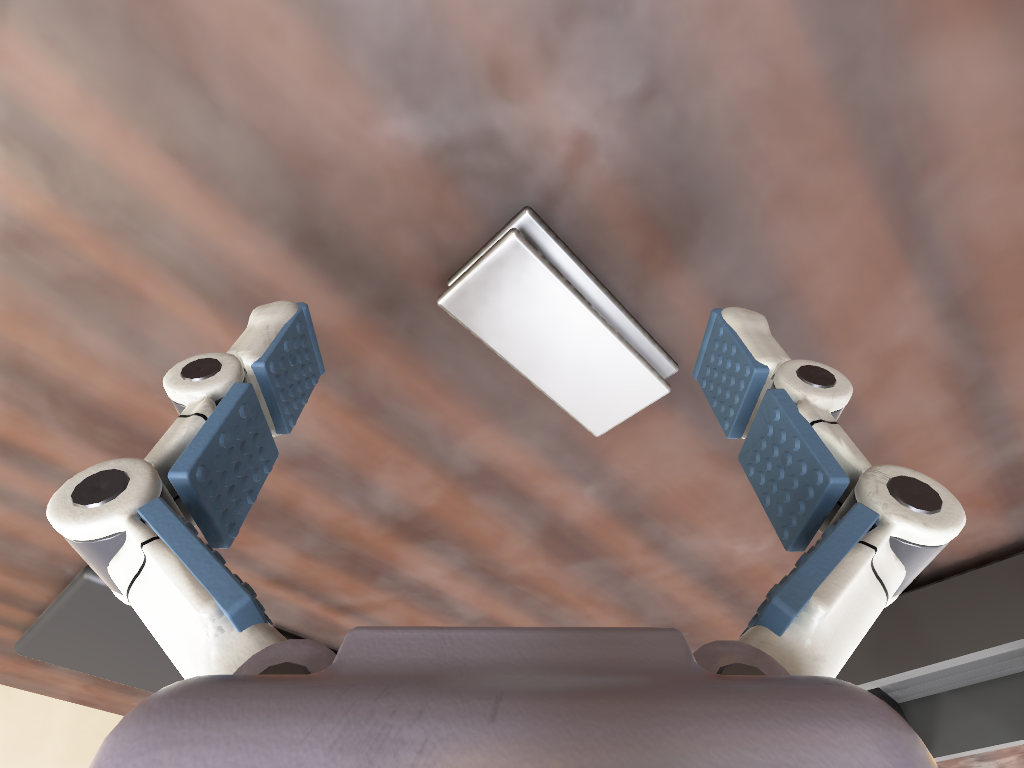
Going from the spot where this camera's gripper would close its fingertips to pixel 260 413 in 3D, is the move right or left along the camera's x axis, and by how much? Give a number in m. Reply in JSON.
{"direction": "left", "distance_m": 0.054}

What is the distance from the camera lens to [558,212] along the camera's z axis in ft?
0.54

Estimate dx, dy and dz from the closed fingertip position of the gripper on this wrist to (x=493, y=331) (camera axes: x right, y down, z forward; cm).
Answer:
(-0.6, -0.6, 3.7)

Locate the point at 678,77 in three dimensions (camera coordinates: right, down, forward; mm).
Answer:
(47, -86, 140)

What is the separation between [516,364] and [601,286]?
1.63 inches

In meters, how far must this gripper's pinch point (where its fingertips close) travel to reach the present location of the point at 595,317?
0.05

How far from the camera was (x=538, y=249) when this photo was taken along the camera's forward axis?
0.17m

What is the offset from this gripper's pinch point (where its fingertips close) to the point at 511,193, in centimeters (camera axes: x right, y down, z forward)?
(0.0, -4.8, 2.0)

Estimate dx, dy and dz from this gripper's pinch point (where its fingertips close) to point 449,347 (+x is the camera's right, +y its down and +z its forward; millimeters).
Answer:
(-24, -2, 57)

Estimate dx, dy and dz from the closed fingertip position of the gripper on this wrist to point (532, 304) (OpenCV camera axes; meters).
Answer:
(0.007, -0.014, 0.031)

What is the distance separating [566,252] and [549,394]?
2.19 inches

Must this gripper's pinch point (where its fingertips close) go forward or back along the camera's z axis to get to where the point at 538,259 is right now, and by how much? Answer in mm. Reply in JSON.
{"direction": "forward", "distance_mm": 21}

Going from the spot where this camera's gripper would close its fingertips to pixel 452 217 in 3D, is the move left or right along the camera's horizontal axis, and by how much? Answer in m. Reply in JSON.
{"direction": "left", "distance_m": 0.019}

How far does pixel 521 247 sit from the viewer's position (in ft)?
0.52

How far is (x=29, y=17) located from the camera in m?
0.13

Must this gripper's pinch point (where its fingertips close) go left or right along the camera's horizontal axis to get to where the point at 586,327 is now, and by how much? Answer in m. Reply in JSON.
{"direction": "right", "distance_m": 0.027}

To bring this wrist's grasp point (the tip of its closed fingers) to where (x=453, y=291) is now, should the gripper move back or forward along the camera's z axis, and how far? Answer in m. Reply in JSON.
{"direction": "forward", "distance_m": 0.028}

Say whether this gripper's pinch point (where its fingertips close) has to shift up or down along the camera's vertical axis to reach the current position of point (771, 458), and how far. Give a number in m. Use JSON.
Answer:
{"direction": "down", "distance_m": 0.028}

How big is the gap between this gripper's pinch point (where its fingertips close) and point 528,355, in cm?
4.4

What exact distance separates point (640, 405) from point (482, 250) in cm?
8.7
